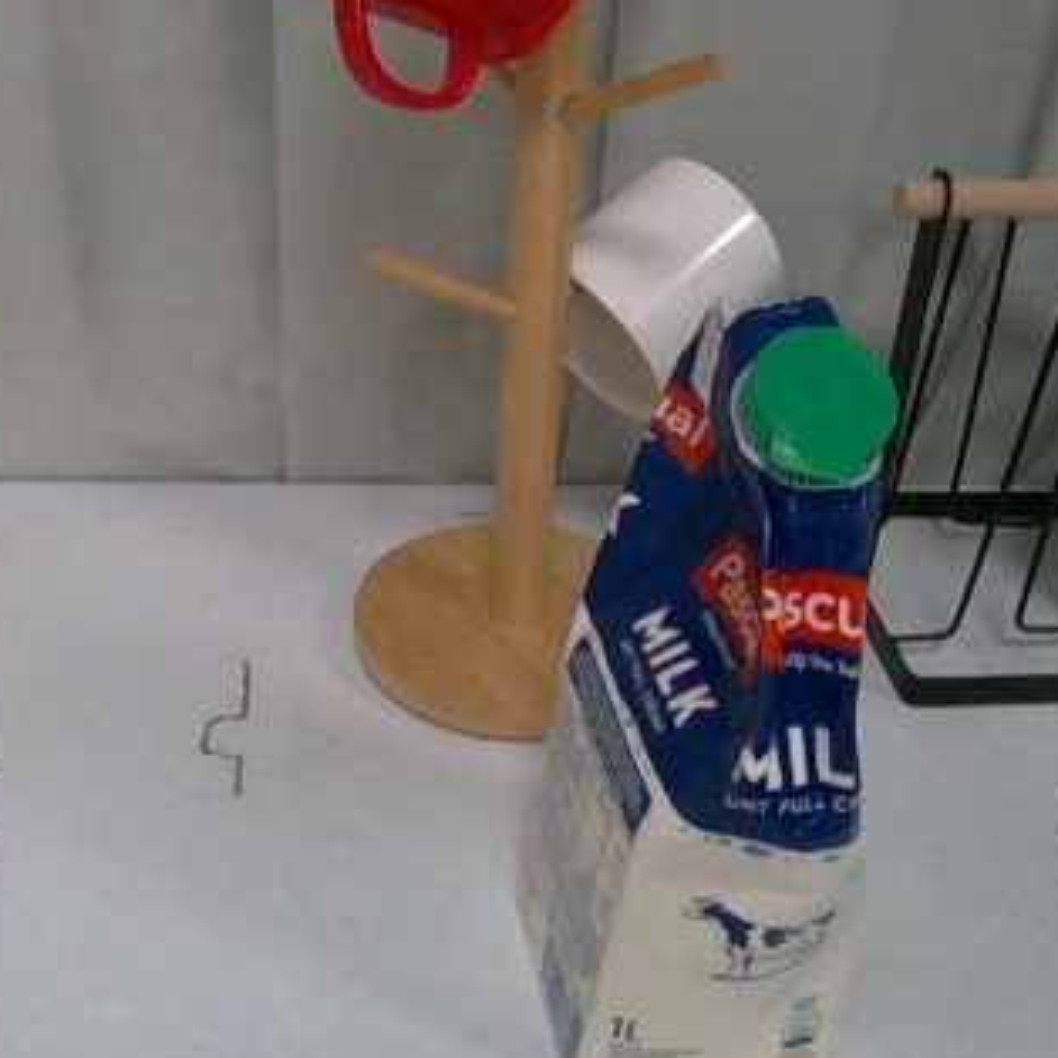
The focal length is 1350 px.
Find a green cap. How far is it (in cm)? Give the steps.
Pixel: (820, 399)
Opposite edges: (763, 352), (870, 459)
Size in the image = sqrt((870 - 763)**2 + (459 - 352)**2) = 151 px
Physical size ~ 3.0 cm
Distance from the camera = focal length * physical size / size in the image = 1350 * 3.0 / 151 = 26.8 cm
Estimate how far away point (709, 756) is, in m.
0.292
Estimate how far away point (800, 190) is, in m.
0.518
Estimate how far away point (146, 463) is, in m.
0.604
